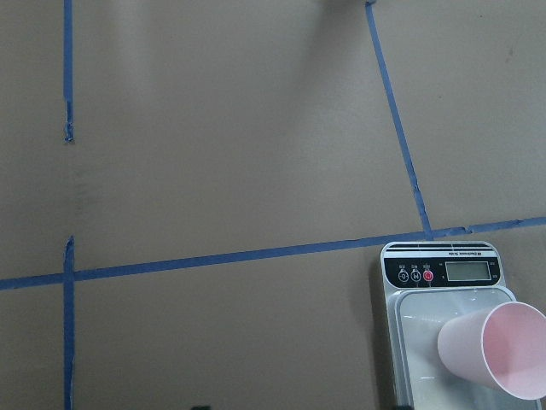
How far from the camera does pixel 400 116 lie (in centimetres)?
51.9

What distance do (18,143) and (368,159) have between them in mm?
397

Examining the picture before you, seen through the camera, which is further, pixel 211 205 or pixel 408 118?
pixel 408 118

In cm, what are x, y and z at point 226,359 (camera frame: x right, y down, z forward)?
(-4.7, 15.2, 39.7)

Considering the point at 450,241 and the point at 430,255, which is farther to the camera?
the point at 450,241

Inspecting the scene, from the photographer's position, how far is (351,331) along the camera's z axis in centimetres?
42.6

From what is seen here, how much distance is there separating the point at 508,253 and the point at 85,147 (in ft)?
1.681

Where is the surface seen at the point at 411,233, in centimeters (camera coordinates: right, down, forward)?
(16.5, 3.1, 47.3)

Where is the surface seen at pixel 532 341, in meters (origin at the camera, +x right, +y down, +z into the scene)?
(0.236, 0.122, 0.359)

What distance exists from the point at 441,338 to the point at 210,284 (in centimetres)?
23.9

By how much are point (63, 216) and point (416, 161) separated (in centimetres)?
41.5

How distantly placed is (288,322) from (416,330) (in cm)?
13.1

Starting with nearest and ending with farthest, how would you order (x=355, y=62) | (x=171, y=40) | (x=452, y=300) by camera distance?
1. (x=452, y=300)
2. (x=171, y=40)
3. (x=355, y=62)

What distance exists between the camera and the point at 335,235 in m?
0.455

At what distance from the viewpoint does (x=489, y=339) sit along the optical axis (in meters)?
0.401

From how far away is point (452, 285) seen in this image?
0.443 meters

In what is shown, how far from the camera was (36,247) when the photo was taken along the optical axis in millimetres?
398

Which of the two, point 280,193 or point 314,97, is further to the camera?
point 314,97

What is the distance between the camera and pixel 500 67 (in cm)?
57.5

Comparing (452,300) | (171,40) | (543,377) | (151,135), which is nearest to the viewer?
(543,377)

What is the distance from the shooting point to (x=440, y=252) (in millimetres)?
452

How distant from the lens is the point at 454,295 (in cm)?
42.5

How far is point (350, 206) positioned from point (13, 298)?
36.4cm
